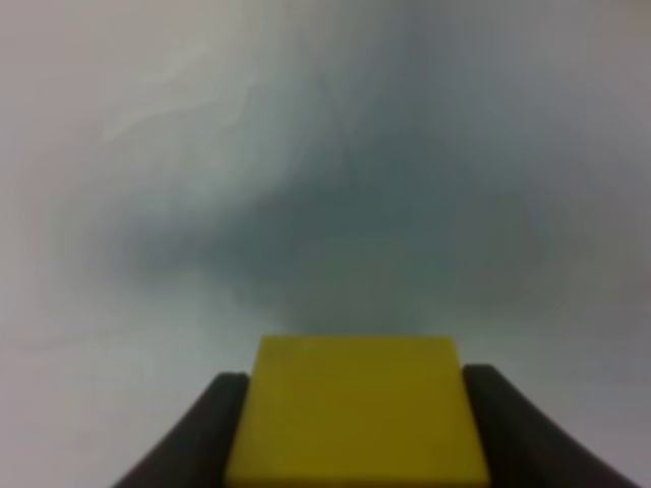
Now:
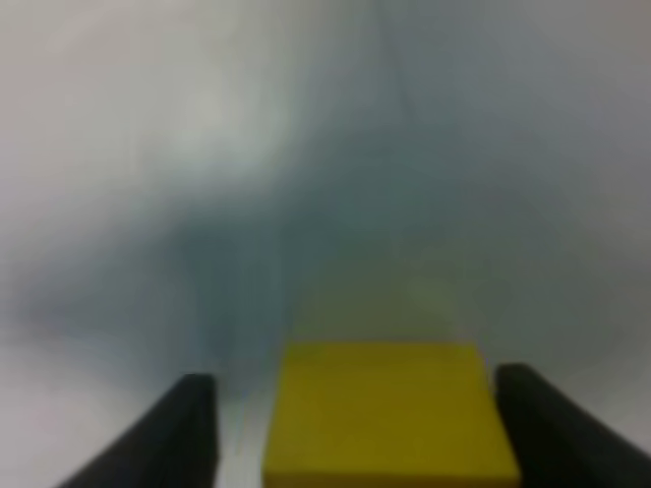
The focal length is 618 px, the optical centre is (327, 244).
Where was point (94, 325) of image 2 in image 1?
[116, 333]
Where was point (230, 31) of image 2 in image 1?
[217, 116]
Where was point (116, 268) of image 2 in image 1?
[134, 289]
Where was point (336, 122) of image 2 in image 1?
[294, 178]
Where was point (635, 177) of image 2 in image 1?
[511, 213]
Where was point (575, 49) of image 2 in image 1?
[459, 124]
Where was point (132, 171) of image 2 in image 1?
[147, 216]
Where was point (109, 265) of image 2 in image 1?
[128, 286]
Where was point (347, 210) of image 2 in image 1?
[304, 241]
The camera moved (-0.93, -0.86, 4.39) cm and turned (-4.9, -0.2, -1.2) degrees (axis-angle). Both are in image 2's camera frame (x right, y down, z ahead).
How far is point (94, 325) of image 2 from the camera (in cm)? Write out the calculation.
Match in image 1: (116, 333)
Lens distortion: small
With the camera's turn undone = (116, 333) rotated by (4.9, 0.2, 1.2) degrees = (119, 275)
Disparity in y = 275 - 325 = -50 px
Pixels from centre = 275 - 244 = 31 px
Depth = (focal length × move down - pixels from centre × move ahead) / disparity = (618 × (-0.86) - 31 × 4.39) / (-50) = (-531.48 - 136.09) / (-50) = -667.57 / (-50) = 13.4 cm
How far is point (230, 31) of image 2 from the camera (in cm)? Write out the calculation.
Match in image 1: (217, 116)
Lens distortion: small
With the camera's turn undone = (217, 116) rotated by (4.9, 0.2, 1.2) degrees = (220, 58)
Disparity in y = 58 - 31 = 27 px
Pixels from centre = 58 - 244 = -186 px
Depth = (focal length × move down - pixels from centre × move ahead) / disparity = (618 × (-0.86) - (-186) × 4.39) / 27 = (-531.48 - (-816.54)) / 27 = 285.06 / 27 = 10.6 cm
